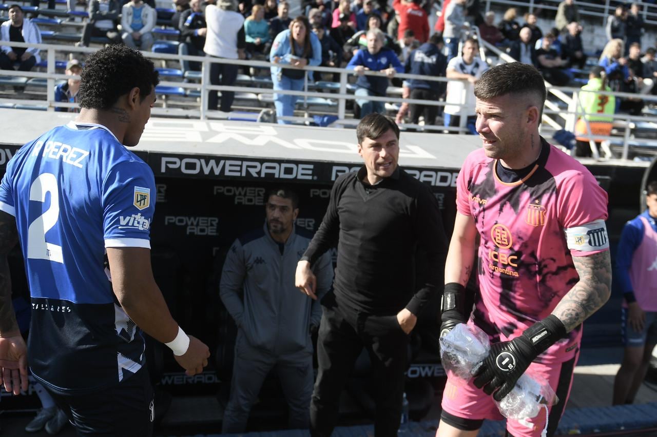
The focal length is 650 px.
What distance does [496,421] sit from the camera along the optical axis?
431 cm

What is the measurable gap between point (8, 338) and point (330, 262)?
8.10 ft

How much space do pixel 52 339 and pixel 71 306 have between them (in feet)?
0.49

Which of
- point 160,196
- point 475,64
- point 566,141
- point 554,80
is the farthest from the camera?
point 554,80

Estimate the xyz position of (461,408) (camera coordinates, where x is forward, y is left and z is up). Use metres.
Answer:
(2.94, -0.60, -0.85)

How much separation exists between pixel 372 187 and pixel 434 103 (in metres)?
3.73

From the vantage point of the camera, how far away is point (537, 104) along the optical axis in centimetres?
268

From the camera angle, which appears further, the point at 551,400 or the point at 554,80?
the point at 554,80

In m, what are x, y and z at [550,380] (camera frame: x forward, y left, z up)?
(2.82, -0.96, -0.70)

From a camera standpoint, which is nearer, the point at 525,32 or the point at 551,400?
the point at 551,400

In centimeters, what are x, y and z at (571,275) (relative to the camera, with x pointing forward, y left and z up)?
(274, -102, -24)

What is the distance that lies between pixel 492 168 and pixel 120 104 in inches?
62.8

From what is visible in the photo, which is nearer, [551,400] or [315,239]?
[551,400]

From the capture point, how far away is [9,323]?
262cm

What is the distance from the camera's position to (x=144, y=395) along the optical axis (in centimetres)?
251

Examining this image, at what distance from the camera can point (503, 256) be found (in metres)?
2.83

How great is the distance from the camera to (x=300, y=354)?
182 inches

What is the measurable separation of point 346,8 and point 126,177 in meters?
9.58

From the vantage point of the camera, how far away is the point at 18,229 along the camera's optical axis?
252 cm

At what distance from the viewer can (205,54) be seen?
918 centimetres

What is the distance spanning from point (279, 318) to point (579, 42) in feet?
39.2

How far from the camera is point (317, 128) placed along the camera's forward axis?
632 centimetres

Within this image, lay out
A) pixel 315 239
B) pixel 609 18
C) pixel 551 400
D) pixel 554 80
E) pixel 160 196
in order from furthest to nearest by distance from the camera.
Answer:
pixel 609 18 → pixel 554 80 → pixel 160 196 → pixel 315 239 → pixel 551 400
